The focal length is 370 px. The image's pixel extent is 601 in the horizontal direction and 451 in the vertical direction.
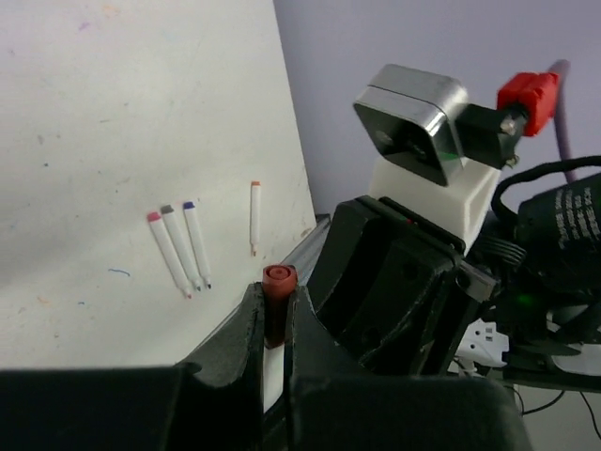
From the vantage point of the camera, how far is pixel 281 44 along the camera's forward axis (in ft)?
2.255

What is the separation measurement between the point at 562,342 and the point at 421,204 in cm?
15.6

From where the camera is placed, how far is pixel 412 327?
0.161 meters

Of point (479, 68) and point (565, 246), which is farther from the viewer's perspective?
point (479, 68)

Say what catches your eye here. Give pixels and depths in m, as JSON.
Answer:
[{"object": "dark red cap", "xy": [278, 280], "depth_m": 0.128}]

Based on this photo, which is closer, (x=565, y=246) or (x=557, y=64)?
(x=565, y=246)

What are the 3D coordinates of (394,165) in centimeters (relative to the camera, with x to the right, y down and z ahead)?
(4.2, -3.0, 17.5)

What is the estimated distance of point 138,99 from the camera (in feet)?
1.234

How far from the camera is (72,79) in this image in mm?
316

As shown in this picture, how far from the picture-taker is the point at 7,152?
273 mm

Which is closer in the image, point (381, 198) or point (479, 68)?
point (381, 198)

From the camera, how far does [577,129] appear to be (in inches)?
22.04

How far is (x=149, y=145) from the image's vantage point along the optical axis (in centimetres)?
38.9

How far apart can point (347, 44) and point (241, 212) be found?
0.362m

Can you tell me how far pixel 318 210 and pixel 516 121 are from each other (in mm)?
677

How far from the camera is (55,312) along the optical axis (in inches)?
11.82

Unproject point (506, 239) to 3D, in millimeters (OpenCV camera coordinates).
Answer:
(118, 6, 215)

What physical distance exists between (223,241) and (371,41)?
426mm
